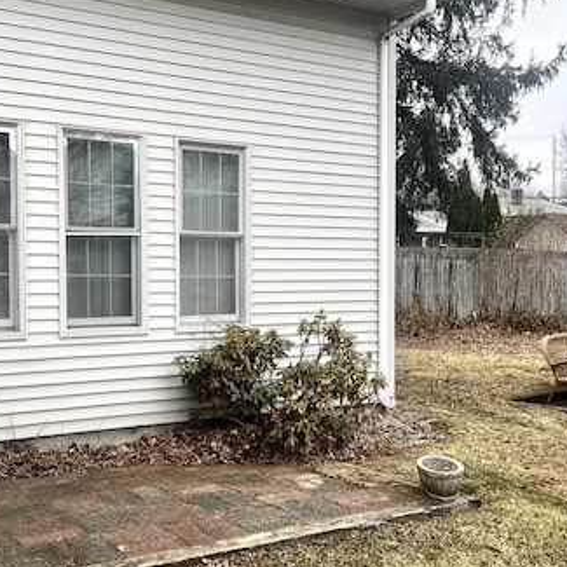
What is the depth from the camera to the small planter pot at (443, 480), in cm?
451.2
